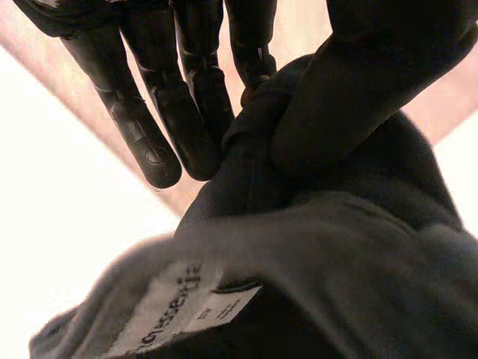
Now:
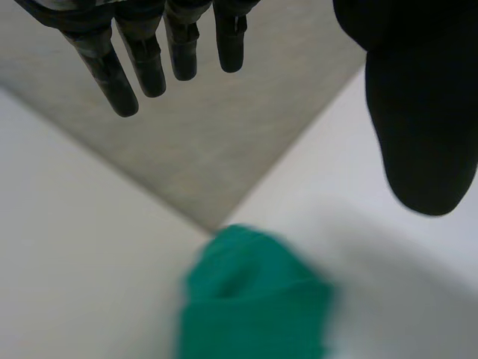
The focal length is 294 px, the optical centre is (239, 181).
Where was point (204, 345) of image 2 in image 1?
out of view
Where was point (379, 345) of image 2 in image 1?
out of view
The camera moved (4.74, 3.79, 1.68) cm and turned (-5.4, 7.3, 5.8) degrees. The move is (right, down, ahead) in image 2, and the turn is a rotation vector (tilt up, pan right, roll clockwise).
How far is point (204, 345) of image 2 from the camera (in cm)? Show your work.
Same point in image 1: out of view, so can't triangulate
Depth by eye ≈ 29.8 cm
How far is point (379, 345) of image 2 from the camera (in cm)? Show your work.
Same point in image 1: out of view, so can't triangulate
Depth by eye ≈ 21.6 cm
